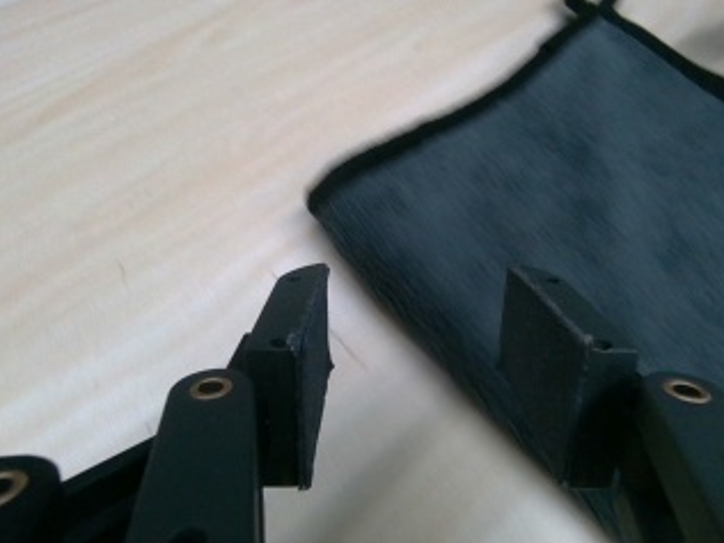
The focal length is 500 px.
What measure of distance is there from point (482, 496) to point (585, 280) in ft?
0.246

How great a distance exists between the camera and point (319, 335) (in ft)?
0.310

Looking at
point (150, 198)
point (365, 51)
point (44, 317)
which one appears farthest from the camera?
point (365, 51)

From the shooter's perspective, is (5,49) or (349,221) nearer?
(349,221)

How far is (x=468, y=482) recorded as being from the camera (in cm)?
13.3

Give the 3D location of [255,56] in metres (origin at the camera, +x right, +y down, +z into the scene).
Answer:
(-0.050, -0.100, 0.232)

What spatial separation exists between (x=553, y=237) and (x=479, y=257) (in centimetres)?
2.9

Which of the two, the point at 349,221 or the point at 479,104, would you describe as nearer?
the point at 349,221

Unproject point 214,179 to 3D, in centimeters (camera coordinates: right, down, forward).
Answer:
(-5.6, -3.5, 19.1)

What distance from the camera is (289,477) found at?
77 mm

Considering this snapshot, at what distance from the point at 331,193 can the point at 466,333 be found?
0.068m

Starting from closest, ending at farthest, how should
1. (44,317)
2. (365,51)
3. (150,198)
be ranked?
(44,317)
(150,198)
(365,51)

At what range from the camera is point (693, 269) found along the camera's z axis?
0.531ft

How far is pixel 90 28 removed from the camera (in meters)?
0.244

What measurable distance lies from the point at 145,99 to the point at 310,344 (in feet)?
0.588

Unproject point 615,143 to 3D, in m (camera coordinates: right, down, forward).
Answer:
(0.100, -0.051, 0.193)

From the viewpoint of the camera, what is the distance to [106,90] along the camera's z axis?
219 millimetres

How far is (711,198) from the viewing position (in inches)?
7.06

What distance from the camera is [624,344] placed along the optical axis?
7.2 cm

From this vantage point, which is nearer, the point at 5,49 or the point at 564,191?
the point at 564,191

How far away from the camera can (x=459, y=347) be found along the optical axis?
147mm

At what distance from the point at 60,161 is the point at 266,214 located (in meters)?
0.088

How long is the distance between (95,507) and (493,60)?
0.231 m
